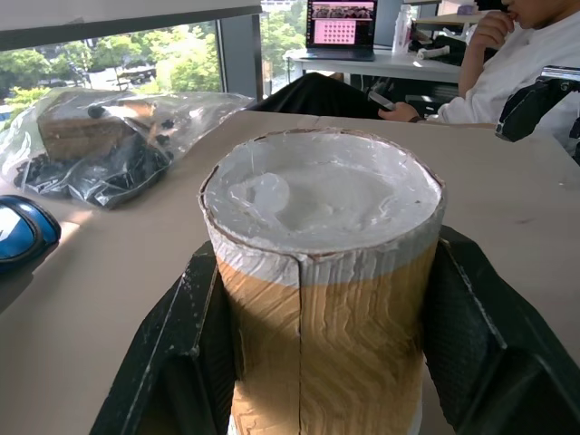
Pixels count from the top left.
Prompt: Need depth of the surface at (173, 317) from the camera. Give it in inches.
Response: 2.5in, roughly.

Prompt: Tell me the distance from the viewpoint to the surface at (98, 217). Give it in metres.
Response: 0.382m from the camera.

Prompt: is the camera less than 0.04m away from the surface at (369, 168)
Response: No.

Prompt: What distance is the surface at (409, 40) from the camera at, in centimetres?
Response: That's 138.9cm.

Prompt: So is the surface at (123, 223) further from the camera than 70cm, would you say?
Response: No.

